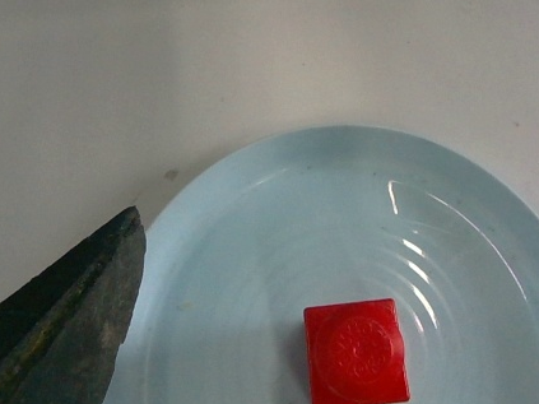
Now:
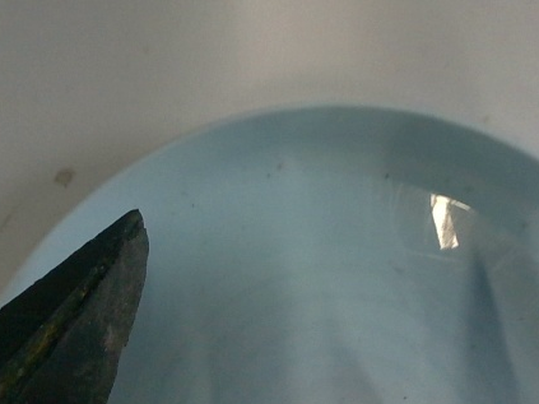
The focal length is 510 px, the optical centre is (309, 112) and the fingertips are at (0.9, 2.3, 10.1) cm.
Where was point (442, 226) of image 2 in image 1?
[409, 202]
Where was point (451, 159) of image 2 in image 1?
[413, 162]
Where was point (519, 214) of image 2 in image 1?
[456, 195]
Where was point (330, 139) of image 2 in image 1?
[340, 150]
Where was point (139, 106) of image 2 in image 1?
[218, 133]
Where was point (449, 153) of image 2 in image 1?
[412, 158]
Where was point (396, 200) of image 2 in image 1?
[381, 187]
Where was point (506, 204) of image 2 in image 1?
[448, 189]
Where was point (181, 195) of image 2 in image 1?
[246, 184]
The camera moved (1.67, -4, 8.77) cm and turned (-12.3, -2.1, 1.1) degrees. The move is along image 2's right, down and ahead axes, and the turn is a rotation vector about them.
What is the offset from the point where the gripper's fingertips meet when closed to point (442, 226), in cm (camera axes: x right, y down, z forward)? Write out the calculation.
In image 1: (409, 202)
Lens distortion: small
With the camera's turn undone = (409, 202) rotated by (12.3, 2.1, -1.1) degrees = (428, 90)
Parallax in y = 90 - 226 = -136 px
Pixels from centre = 90 - 112 = -22 px
Depth = (focal length × move down - pixels from centre × move ahead) / parallax = (510 × (-4) - (-22) × 8.77) / (-136) = (-2040 - (-192.94)) / (-136) = -1847.06 / (-136) = 13.6 cm
Right of the camera = (x - centre x) × depth / focal length = (442 - 309) × 13.6 / 510 = 3.5 cm
Down from the camera = (y - centre y) × depth / focal length = (226 - 112) × 13.6 / 510 = 3.0 cm
Offset = (right, down, depth) - fingertips = (3.5, 3.0, 13.6) - (0.9, 2.3, 10.1) = (2.6, 0.7, 3.5) cm
Between the fingers? no
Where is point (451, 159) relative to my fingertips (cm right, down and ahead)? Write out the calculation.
In image 1: (413, 162)
Lens distortion: small
With the camera's turn undone = (413, 162) rotated by (12.3, 2.1, -1.1) degrees = (433, 50)
Parallax in y = 50 - 159 = -109 px
Pixels from centre = 50 - 112 = -62 px
Depth = (focal length × move down - pixels from centre × move ahead) / parallax = (510 × (-4) - (-62) × 8.77) / (-109) = (-2040 - (-543.74)) / (-109) = -1496.26 / (-109) = 13.7 cm
Right of the camera = (x - centre x) × depth / focal length = (451 - 309) × 13.7 / 510 = 3.8 cm
Down from the camera = (y - centre y) × depth / focal length = (159 - 112) × 13.7 / 510 = 1.3 cm
Offset = (right, down, depth) - fingertips = (3.8, 1.3, 13.7) - (0.9, 2.3, 10.1) = (2.9, -1.0, 3.6) cm
Between the fingers? no
